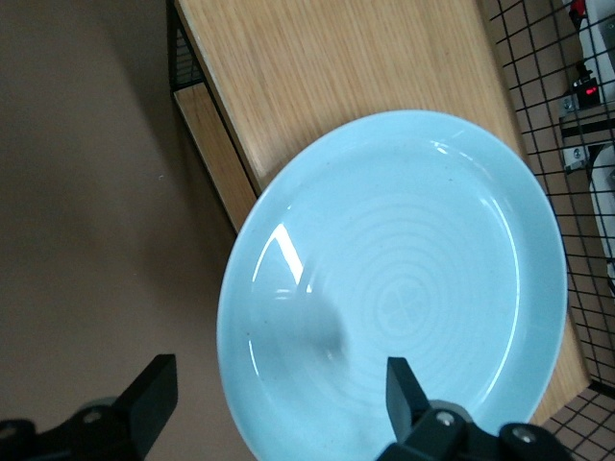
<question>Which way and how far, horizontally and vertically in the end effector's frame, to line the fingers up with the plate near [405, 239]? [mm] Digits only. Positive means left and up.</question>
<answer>[-58, 53]</answer>
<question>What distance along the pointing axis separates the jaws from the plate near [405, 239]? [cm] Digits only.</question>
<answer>2.5</answer>
